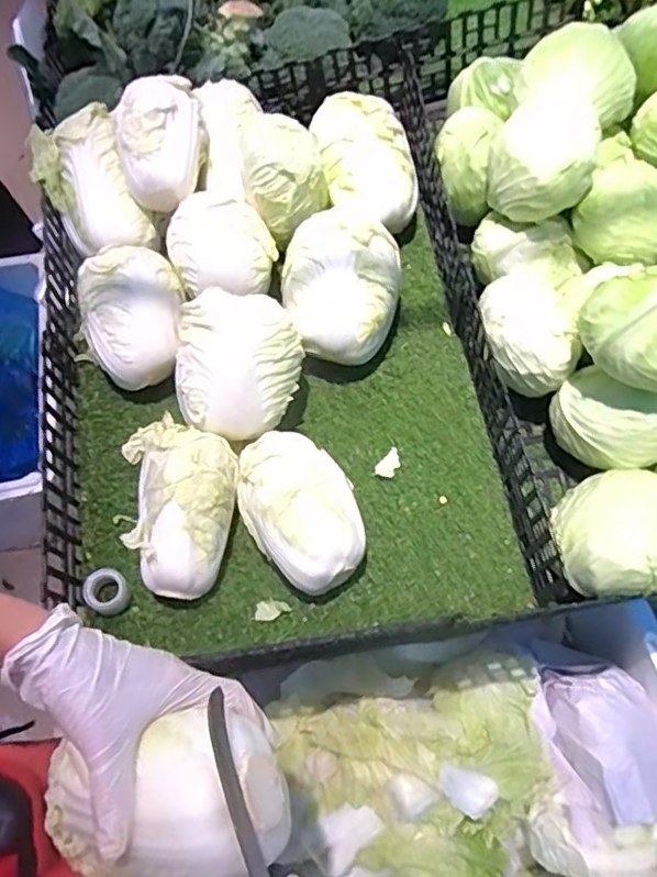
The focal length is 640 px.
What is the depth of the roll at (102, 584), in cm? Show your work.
Edges: (106, 567), (106, 617)
True size ≈ 5.0 cm
Size in the image = 617 − 567 = 50 px
Distance = focal length × true size ÷ size in the image = 640 × 5.0 ÷ 50 = 64.0 cm
